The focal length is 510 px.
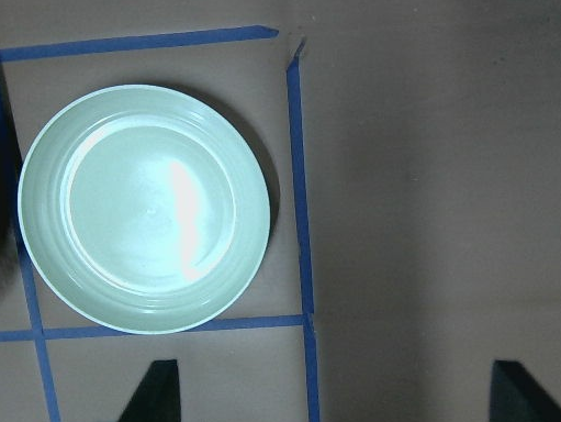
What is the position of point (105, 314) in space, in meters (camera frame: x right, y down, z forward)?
(-0.145, 0.086, 0.429)

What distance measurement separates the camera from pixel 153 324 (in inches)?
16.88

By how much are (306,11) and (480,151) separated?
17.4 centimetres

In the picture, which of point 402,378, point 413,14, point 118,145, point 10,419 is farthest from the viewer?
point 10,419

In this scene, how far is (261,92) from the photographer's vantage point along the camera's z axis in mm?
403

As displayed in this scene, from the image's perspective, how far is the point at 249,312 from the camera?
1.464 feet

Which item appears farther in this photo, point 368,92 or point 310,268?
point 310,268

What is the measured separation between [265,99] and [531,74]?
0.676 ft

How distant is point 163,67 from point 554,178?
0.323m

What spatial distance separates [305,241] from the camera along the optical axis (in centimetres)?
42.9

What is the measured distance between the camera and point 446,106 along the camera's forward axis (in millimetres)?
398

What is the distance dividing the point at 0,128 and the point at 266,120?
0.712 ft

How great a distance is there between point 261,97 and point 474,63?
0.544 ft

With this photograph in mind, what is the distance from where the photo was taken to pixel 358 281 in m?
0.435

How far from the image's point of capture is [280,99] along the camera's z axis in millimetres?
404

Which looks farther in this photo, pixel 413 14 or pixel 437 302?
pixel 437 302

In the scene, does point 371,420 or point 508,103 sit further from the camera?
point 371,420

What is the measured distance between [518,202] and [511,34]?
0.430 feet

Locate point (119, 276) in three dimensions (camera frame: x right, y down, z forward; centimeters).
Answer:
(-13.6, 5.5, 43.6)

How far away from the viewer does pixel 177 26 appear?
15.56 inches

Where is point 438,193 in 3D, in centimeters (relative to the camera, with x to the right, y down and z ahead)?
(12.8, -1.4, 41.4)

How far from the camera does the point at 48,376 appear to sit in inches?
18.54

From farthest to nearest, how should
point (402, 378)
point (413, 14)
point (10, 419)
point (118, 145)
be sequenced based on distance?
point (10, 419)
point (402, 378)
point (118, 145)
point (413, 14)
